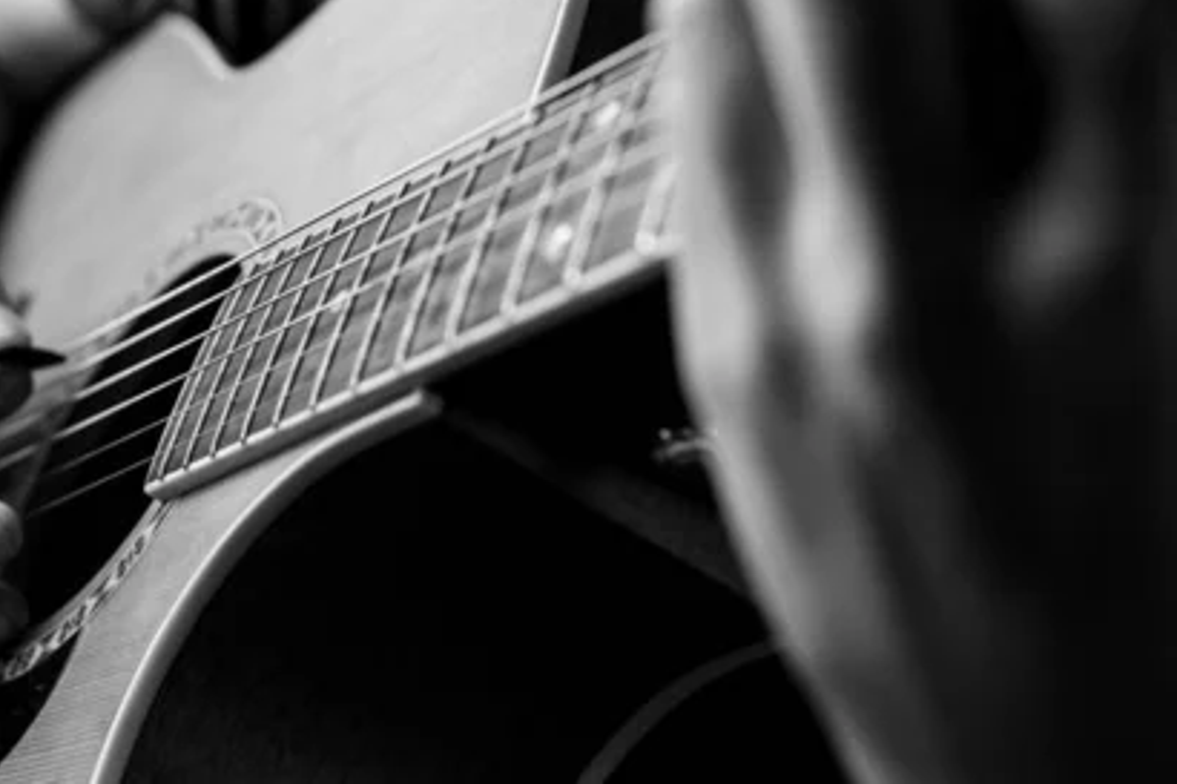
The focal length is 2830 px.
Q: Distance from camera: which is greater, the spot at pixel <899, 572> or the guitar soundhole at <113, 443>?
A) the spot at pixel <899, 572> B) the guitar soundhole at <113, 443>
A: B)
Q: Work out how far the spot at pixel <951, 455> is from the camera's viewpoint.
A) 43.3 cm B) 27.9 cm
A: A)
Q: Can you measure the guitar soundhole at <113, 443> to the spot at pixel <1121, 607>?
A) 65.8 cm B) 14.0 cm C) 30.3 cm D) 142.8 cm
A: C)
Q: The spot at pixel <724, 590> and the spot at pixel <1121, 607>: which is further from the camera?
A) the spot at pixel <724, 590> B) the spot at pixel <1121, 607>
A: A)
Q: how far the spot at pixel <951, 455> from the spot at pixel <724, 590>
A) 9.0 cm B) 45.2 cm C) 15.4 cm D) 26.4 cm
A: C)
